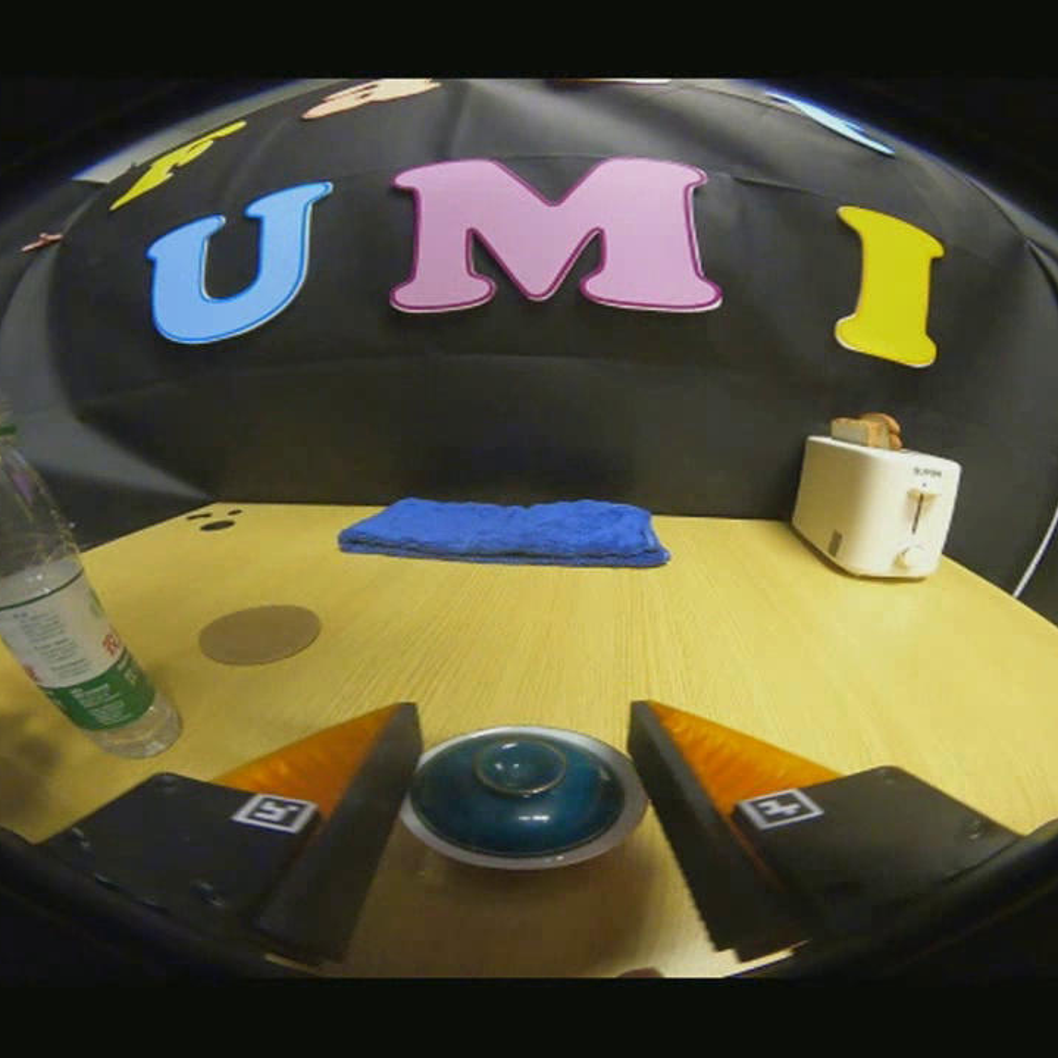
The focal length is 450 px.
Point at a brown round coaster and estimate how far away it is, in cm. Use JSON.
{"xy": [257, 632], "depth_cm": 29.0}
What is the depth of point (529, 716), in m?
0.223
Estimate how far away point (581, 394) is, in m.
0.479
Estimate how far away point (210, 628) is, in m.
0.291
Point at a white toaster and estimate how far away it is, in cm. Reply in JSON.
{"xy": [875, 506], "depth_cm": 32.8}
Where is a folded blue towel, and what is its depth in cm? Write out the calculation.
Position in the image: (503, 534)
Edges: (347, 528), (657, 535)
Size in pixels = sqrt((657 - 347)**2 + (535 - 528)**2) = 310 px
Real size ~ 32.4 cm
Distance from the camera = focal length * real size / size in pixels = 450 * 32.4 / 310 = 47.0 cm
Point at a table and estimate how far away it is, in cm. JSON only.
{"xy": [829, 645], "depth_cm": 26.6}
